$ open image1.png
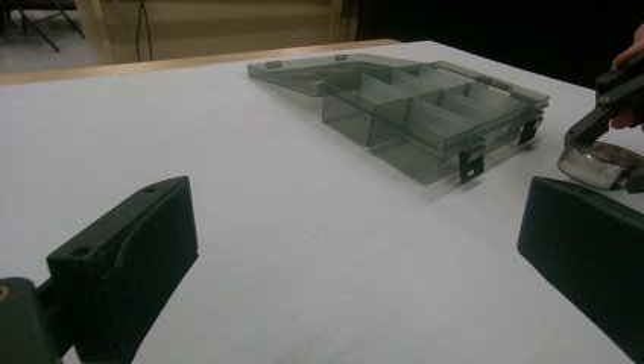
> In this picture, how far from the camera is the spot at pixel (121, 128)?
It's roughly 10.6 inches from the lens.
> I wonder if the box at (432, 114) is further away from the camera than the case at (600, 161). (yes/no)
Yes
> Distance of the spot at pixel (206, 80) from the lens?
14.7 inches from the camera.
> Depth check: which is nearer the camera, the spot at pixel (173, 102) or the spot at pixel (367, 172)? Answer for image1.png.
The spot at pixel (367, 172) is in front.
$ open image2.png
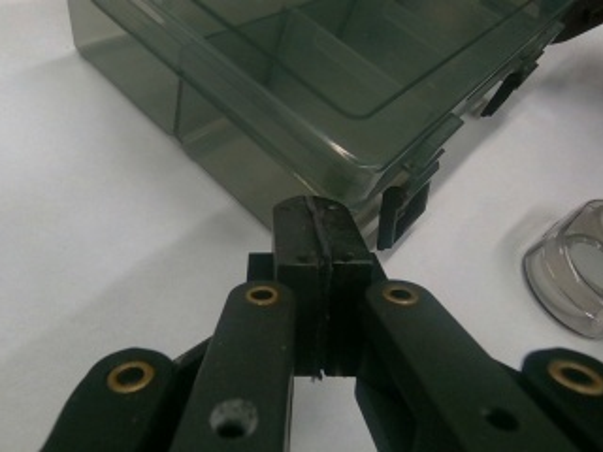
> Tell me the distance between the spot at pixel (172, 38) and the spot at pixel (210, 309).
I'd say 3.1 inches.
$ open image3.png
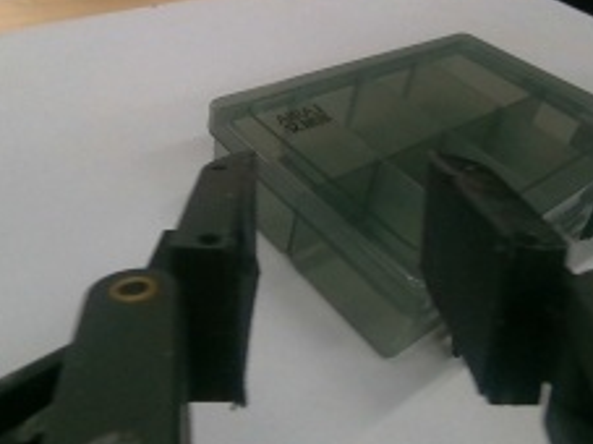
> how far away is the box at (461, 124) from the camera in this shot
I'd estimate 11.4 inches.
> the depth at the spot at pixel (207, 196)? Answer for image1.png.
Roughly 8.3 inches from the viewpoint.
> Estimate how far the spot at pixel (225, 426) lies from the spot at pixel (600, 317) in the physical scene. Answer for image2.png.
About 6.0 inches apart.
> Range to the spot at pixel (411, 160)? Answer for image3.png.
Roughly 10.4 inches.
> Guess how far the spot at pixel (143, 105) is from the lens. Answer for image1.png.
Around 12.1 inches.
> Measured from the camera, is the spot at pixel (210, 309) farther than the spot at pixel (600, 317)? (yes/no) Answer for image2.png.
No
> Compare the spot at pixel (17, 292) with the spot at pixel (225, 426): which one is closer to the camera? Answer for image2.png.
The spot at pixel (225, 426) is closer to the camera.
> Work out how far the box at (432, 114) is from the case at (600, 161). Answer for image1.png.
The distance is about 4.7 inches.
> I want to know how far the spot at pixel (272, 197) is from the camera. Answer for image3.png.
Maybe 9.8 inches.
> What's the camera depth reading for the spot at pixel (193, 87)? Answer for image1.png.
It's roughly 14.0 inches from the lens.
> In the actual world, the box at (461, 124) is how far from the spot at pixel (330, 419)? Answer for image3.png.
I get 6.4 inches.
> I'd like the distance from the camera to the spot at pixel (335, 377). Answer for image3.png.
It's 8.6 inches away.
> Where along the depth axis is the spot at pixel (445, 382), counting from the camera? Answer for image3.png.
That's 8.9 inches.
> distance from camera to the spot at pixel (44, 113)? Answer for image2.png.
Depth: 5.3 inches.
